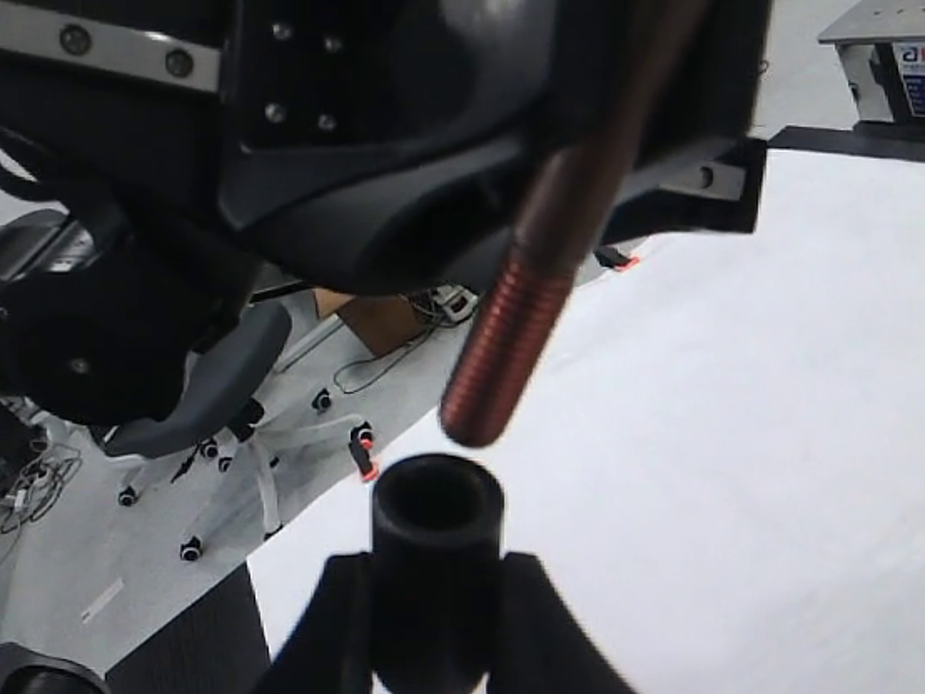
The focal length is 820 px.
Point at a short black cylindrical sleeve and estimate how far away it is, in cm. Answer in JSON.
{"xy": [436, 578], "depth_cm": 10.0}
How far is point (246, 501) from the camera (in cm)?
261.4
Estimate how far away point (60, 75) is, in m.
0.142
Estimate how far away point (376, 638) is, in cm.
10.8
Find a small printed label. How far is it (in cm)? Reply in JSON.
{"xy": [905, 59], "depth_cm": 67.9}
